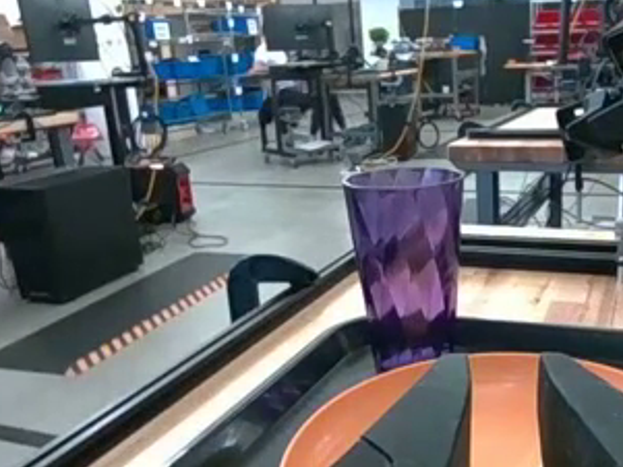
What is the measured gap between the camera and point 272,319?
66.2 cm

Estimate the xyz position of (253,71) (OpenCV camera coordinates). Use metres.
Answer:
(-0.438, -1.315, 5.741)

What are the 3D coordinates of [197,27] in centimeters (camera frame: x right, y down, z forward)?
(-86.8, -163.7, 573.7)

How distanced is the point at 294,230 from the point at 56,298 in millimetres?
1302

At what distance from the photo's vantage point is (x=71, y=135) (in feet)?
13.29

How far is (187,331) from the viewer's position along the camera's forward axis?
2.90 metres

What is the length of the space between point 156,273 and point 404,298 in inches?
131.28

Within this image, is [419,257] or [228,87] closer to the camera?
[419,257]

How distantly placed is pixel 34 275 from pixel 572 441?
141.68 inches

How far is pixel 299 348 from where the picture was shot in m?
0.61

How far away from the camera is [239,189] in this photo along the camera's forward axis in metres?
5.30

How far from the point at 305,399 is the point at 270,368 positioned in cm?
7.1

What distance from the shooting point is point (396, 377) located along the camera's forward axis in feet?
1.50

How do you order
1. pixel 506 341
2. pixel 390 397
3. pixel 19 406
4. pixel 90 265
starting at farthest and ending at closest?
pixel 90 265 > pixel 19 406 > pixel 506 341 > pixel 390 397

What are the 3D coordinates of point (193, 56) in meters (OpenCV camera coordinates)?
(-0.893, -1.393, 5.682)

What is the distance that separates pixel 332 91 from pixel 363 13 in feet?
2.19

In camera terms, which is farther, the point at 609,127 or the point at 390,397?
the point at 609,127

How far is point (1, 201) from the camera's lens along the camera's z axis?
3.40 metres

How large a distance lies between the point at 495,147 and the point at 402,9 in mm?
3806

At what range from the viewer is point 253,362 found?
595 millimetres

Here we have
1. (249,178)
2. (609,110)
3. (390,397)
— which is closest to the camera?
(390,397)

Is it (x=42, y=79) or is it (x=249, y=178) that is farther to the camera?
(x=249, y=178)

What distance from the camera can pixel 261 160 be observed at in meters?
6.13
